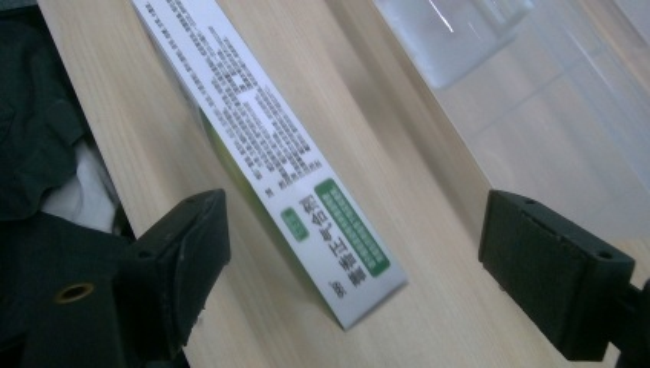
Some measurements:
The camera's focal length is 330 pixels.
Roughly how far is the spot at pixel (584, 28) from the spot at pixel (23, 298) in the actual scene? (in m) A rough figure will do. Roughly 0.49m in a straight line.
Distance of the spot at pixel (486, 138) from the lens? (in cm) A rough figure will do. About 24cm from the camera.
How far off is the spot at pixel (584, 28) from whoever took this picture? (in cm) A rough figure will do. Approximately 29cm.
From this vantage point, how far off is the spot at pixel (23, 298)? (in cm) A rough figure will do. It's roughly 23cm from the lens.
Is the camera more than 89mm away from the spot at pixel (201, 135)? Yes.
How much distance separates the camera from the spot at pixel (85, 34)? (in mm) Roughly 210mm from the viewpoint.
